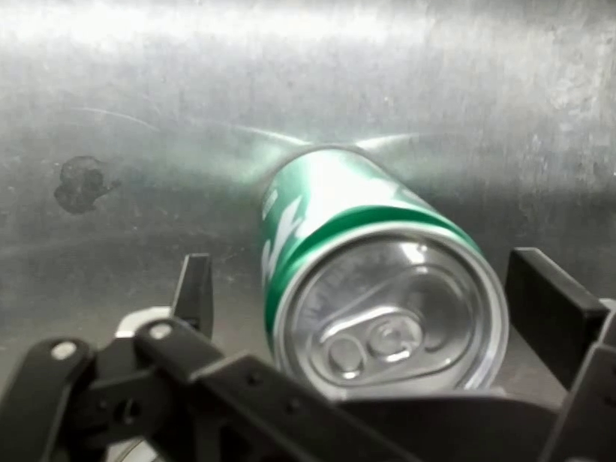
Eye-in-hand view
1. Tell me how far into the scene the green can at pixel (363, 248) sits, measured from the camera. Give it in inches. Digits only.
5.4
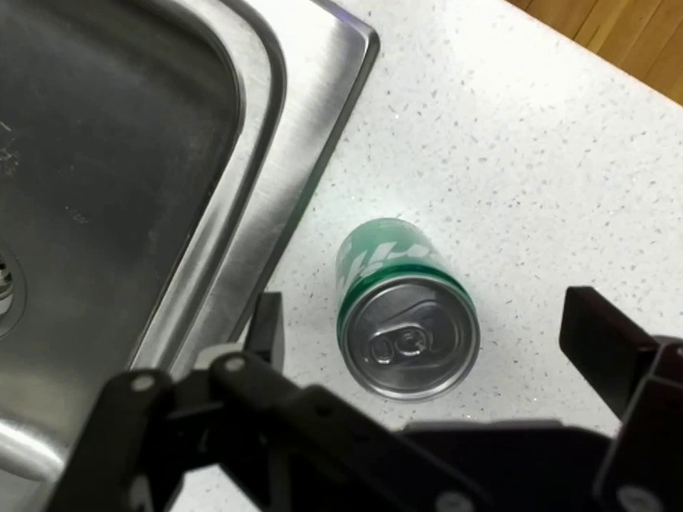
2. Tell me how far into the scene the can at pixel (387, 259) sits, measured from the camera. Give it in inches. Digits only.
8.8
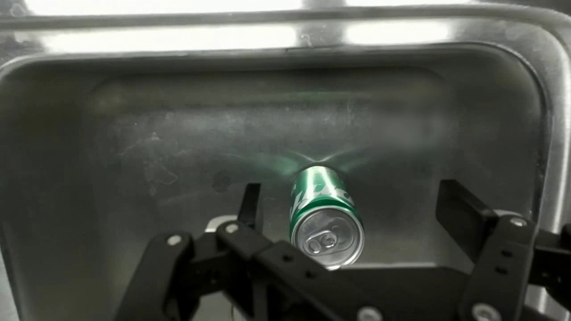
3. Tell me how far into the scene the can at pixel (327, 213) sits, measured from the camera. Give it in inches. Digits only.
9.8
